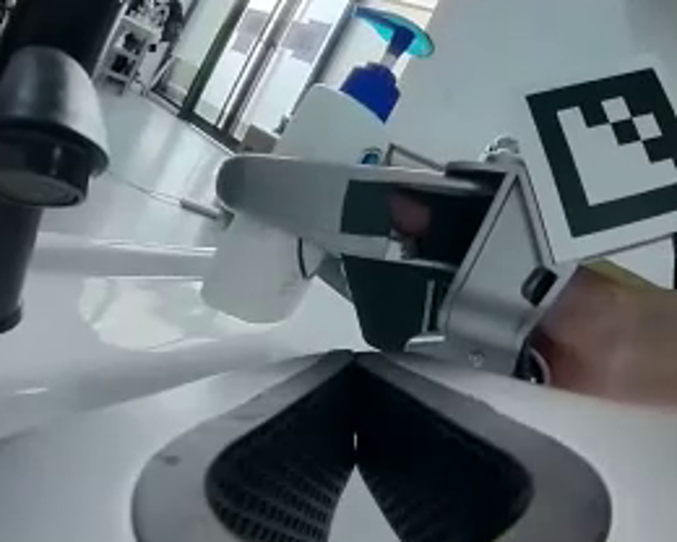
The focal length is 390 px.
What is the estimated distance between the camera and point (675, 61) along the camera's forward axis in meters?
1.564

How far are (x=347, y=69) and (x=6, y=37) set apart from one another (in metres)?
3.293

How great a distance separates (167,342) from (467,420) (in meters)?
0.173

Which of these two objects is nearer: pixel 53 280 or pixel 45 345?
pixel 45 345

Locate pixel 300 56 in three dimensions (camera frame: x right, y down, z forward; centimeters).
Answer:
(-36.4, -193.6, 320.4)

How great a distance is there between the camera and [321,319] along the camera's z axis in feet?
1.102

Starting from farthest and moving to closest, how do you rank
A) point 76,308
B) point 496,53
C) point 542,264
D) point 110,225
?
point 496,53 > point 110,225 > point 76,308 > point 542,264

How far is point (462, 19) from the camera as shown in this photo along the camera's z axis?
2.150 m

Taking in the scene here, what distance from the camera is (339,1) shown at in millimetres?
2977

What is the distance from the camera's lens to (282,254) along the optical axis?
170mm

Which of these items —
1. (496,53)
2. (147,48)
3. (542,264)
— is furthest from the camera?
(147,48)

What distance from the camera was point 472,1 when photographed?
2.097 meters

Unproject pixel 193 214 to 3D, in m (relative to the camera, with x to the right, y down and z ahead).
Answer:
(-0.674, -0.240, 1.774)

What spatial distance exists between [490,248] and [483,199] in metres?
0.020

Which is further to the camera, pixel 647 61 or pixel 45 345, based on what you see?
pixel 45 345

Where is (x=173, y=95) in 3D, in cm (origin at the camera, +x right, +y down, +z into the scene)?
(-198.6, -197.7, 410.7)

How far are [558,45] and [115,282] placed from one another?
2.564m

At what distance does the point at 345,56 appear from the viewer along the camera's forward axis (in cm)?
298.0

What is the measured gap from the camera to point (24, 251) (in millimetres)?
143

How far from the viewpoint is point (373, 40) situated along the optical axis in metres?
2.846

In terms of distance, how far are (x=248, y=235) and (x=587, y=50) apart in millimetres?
2532

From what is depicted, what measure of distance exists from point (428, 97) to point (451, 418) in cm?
256.0
